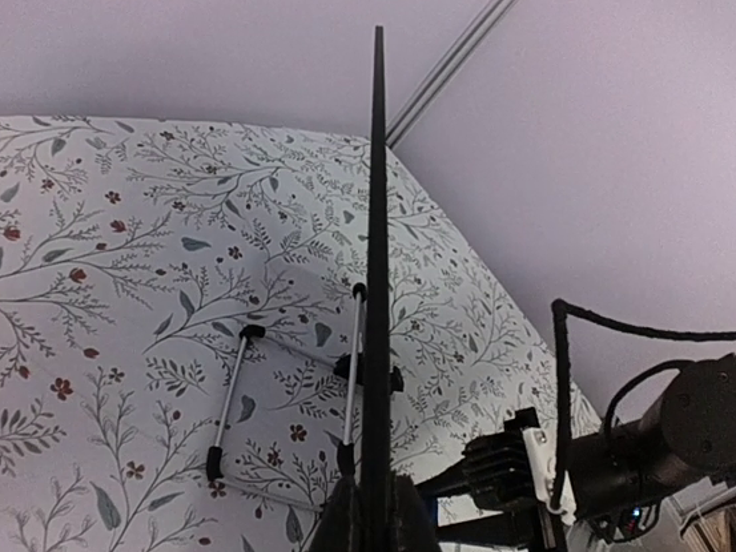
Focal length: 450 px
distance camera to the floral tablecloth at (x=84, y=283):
33.2 centimetres
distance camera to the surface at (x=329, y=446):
38.3 centimetres
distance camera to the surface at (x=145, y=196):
43.2 centimetres
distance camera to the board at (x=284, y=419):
37.4 centimetres
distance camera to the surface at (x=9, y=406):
23.6 centimetres
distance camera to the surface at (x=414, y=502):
8.0 centimetres
